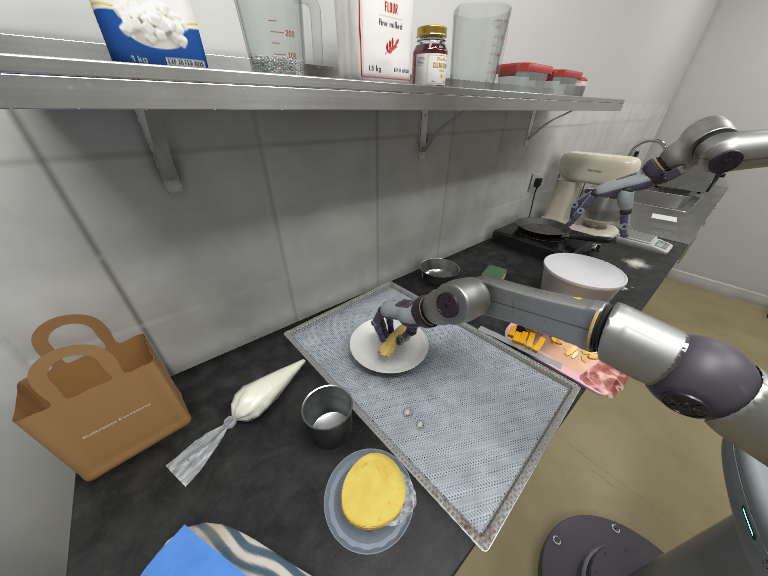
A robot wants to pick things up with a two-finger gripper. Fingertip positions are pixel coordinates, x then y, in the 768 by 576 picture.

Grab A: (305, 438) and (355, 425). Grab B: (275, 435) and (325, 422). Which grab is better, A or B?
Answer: A

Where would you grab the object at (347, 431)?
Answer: [[304, 439], [356, 426]]

